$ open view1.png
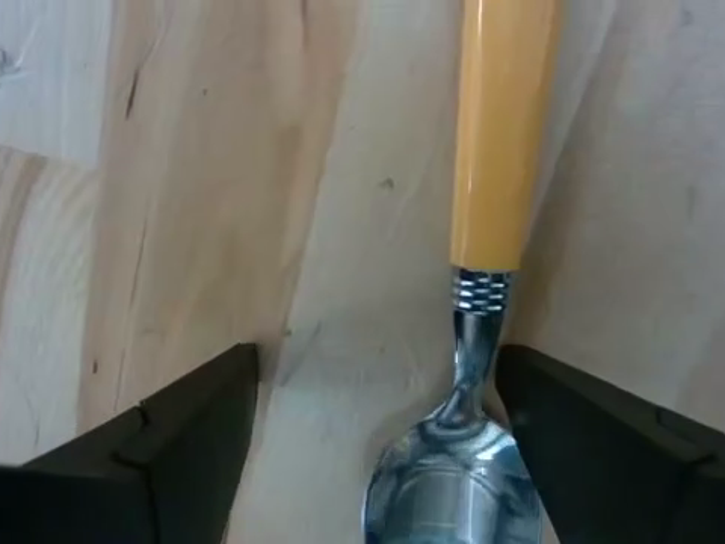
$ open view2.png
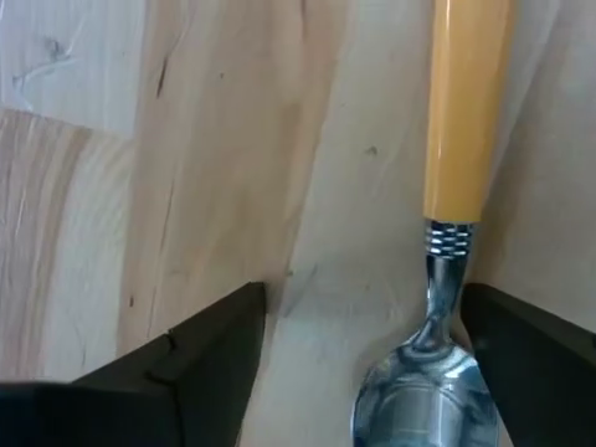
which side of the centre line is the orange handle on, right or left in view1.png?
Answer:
Right
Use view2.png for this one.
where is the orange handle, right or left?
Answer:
Right
